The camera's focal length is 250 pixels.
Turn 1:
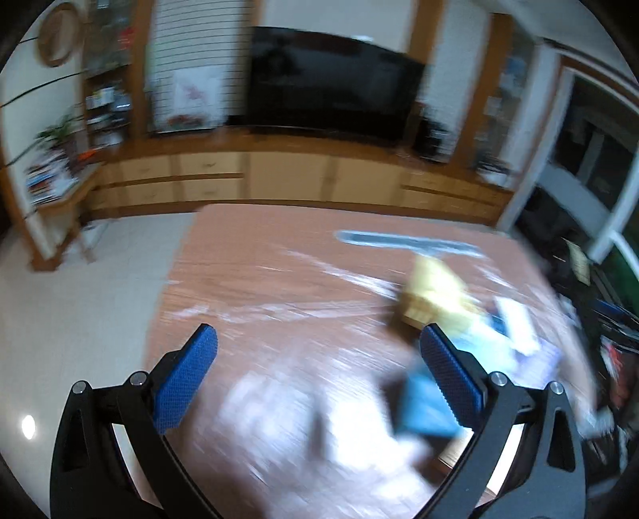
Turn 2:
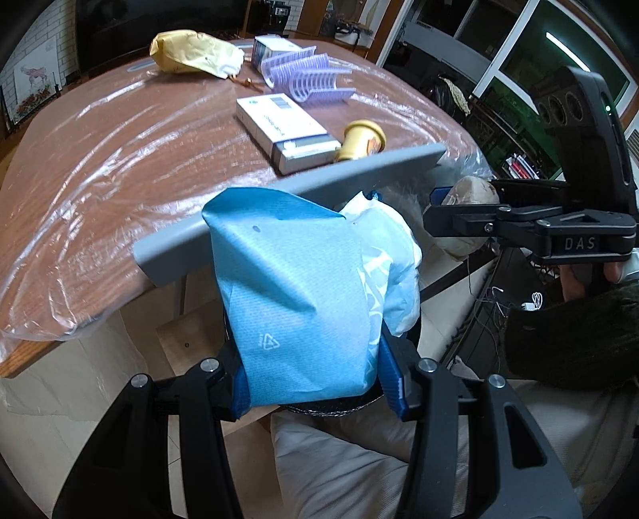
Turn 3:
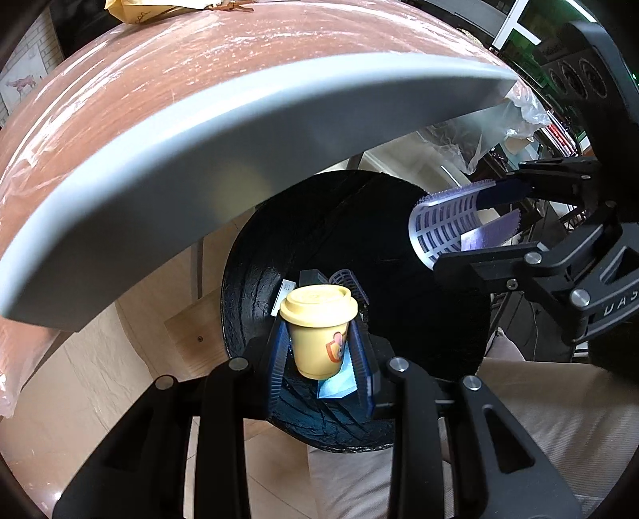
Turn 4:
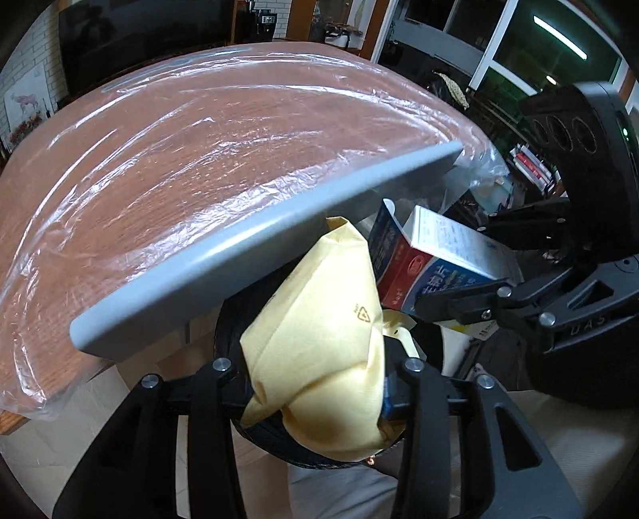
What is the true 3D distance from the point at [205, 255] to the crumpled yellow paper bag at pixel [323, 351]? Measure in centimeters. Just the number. 5
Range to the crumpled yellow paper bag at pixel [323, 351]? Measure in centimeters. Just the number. 7
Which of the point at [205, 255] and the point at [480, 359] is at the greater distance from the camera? point at [480, 359]
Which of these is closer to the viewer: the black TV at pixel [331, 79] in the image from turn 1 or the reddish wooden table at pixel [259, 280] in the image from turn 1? reddish wooden table
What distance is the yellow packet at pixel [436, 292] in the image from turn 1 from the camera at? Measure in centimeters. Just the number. 20
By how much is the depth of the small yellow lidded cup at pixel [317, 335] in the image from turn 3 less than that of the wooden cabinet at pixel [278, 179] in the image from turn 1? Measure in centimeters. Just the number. 144
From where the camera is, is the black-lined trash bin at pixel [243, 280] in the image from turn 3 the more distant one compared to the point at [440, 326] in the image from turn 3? no
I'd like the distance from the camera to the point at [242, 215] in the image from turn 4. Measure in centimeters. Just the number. 11
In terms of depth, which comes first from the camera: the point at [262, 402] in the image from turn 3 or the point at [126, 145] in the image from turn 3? point at [126, 145] in the image from turn 3
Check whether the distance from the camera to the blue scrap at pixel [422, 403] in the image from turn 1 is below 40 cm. yes
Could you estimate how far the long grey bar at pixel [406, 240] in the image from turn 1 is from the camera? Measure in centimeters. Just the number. 35
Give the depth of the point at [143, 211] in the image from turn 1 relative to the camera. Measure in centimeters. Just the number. 140
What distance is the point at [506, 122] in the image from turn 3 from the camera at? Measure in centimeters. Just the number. 26
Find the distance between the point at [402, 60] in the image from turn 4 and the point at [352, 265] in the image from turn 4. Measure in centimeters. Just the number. 370
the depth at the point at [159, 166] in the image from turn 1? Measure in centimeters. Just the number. 125
